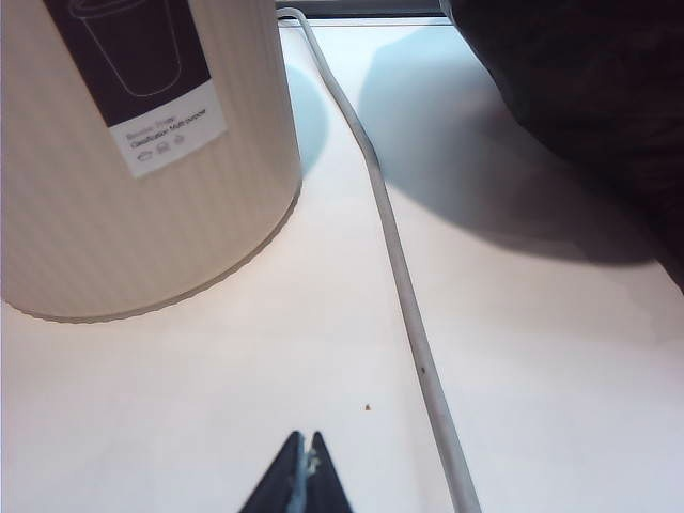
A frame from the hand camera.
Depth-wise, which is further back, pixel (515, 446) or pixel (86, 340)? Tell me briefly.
Pixel (86, 340).
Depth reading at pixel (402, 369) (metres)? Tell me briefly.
Close to 0.199 metres.
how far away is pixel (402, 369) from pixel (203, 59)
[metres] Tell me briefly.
Approximately 0.143 metres.
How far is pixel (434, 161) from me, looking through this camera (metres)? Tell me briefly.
Maybe 0.298 metres.
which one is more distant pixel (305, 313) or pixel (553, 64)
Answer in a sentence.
Pixel (305, 313) lies farther out.
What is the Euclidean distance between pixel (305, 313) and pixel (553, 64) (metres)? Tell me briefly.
Close to 0.146 metres.
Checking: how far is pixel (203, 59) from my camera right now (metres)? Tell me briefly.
0.182 metres.
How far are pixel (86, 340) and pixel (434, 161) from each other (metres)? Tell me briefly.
0.213 metres or so.
